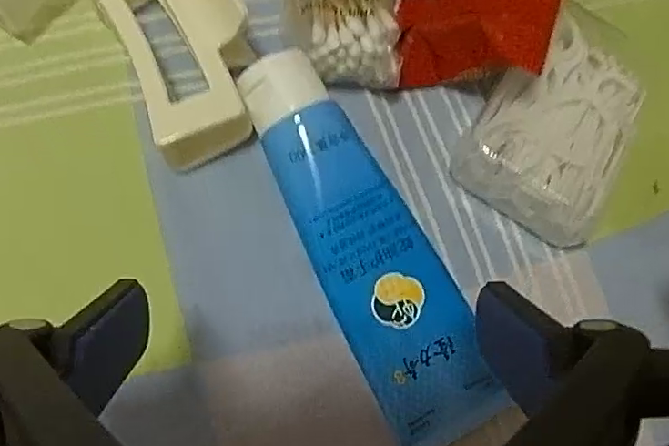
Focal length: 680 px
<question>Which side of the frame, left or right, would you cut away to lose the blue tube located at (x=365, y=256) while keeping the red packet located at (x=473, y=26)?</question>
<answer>left</answer>
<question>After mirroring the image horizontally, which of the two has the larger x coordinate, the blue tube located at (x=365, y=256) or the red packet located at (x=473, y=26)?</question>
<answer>the blue tube</answer>
